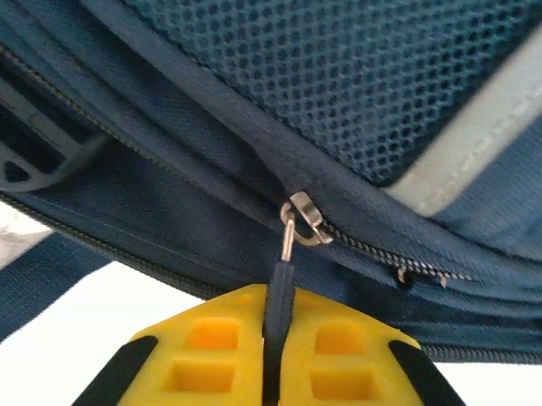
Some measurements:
Input: Can you tell how far the bag near (364, 93) is from the camera? Measure in centimetres. Just the number.
Output: 6.5
Input: Estimate the distance between the camera and the surface at (264, 36). Measure in centimetres. Just the number.
Output: 6.2
Input: Where along the depth axis is the surface at (276, 13), counting from the camera? Measure in centimetres. Just the number.
Output: 6.0
